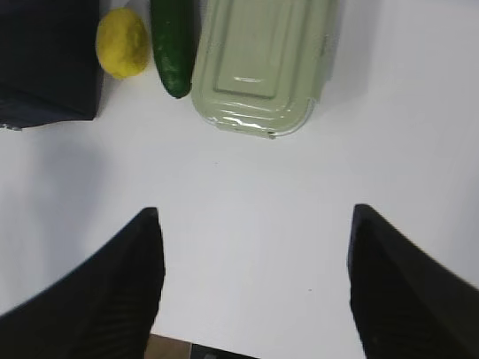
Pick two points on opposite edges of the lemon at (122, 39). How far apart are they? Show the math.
Actual size ≈ 6.9 cm
Edge pixels: (122, 7), (122, 79)
Size in pixels = 79 − 7 = 72 px
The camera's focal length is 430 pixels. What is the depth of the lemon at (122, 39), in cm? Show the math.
Depth = focal length × actual size / size in pixels = 430 × 6.9 / 72 = 41.2 cm
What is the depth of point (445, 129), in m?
0.334
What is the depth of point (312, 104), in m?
0.323
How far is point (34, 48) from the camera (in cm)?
38.4
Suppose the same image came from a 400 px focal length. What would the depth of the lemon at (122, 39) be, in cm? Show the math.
Depth = focal length × actual size / size in pixels = 400 × 6.9 / 72 = 38.3 cm
